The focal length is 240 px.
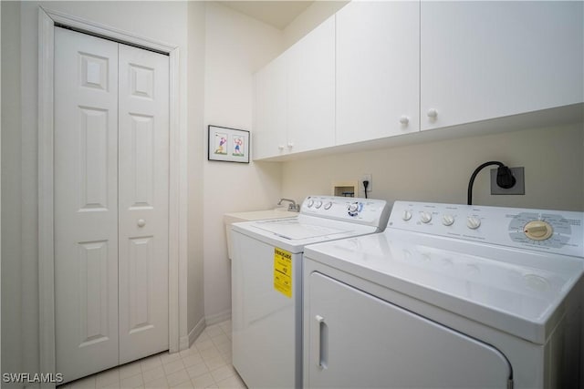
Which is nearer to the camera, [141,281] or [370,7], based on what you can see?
[370,7]

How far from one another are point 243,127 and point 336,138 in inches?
44.6

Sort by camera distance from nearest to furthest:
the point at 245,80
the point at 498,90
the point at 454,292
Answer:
the point at 454,292
the point at 498,90
the point at 245,80

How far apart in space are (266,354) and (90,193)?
1.40 m

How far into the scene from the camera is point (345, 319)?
797 mm

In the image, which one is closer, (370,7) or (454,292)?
(454,292)

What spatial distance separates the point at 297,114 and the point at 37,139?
151 cm

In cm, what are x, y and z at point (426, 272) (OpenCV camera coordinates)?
(38, 22, 69)

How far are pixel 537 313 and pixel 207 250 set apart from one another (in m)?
2.00

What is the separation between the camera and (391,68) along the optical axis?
113cm

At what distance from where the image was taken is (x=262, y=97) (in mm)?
2131

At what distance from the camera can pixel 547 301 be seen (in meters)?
0.51

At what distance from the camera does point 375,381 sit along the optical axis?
713 millimetres

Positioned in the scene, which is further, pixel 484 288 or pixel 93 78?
pixel 93 78

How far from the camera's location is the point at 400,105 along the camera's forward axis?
111 centimetres

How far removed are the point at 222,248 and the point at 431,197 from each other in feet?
5.44

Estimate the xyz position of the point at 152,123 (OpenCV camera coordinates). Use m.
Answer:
(-0.95, -0.49, 1.67)

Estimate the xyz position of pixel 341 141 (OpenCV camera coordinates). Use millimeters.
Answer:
(284, -302, 1389)

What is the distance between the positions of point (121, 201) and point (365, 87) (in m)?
1.64

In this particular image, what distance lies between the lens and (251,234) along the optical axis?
1284 millimetres

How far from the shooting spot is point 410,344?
0.63 m

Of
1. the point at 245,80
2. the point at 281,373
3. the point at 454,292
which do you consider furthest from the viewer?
the point at 245,80

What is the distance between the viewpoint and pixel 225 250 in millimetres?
2154
